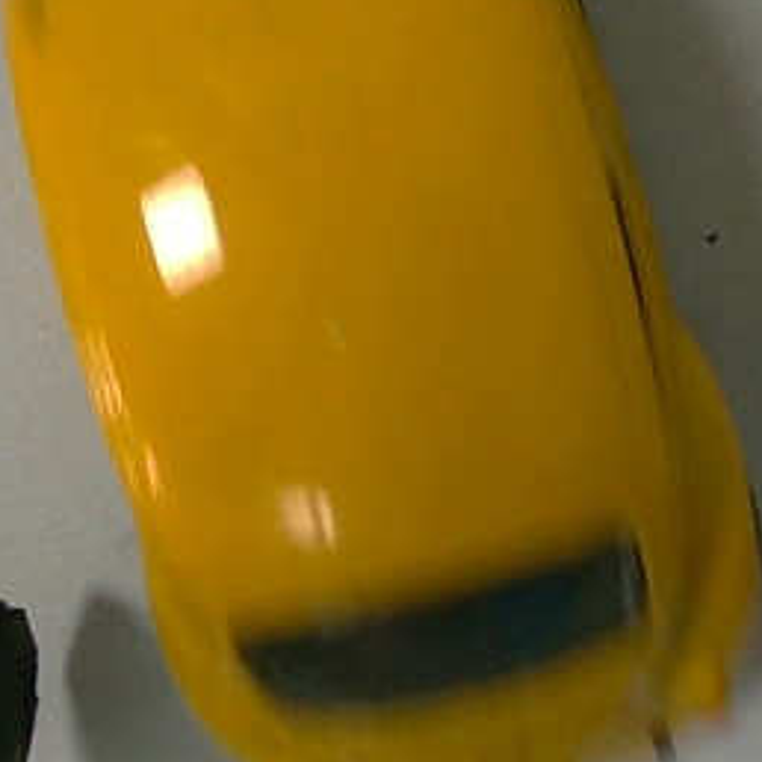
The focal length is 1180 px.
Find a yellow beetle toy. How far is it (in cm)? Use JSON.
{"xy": [308, 196], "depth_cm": 7.2}
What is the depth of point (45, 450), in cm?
10.5
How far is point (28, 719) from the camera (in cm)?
9.3
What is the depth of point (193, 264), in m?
0.074
